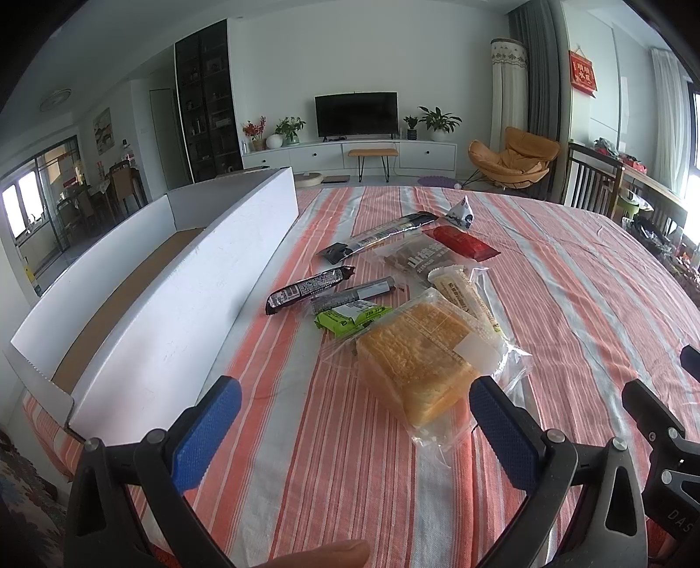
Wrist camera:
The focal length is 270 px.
Depth order question: does pixel (540, 166) come after pixel (327, 83) going away from the camera?
No

Give the depth of pixel (486, 186) relative to the camera. A rough figure will do. Answer in a sentence.
It's roughly 202 cm from the lens.

Pixel (327, 83) and pixel (411, 141): distance? A rough figure will do. Tell me briefly.
About 113 cm.

